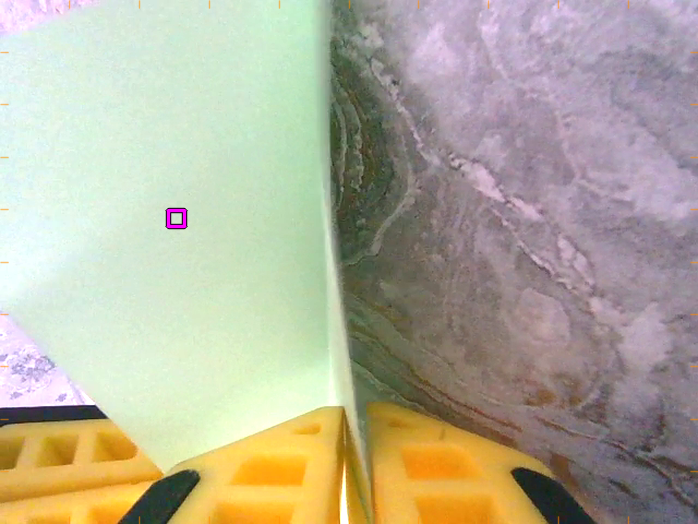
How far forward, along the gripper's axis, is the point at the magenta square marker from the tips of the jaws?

I'd say 1.9 centimeters.

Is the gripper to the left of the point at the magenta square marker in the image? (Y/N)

N

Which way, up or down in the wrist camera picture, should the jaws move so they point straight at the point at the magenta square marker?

Shift up, then it points at the point at the magenta square marker.

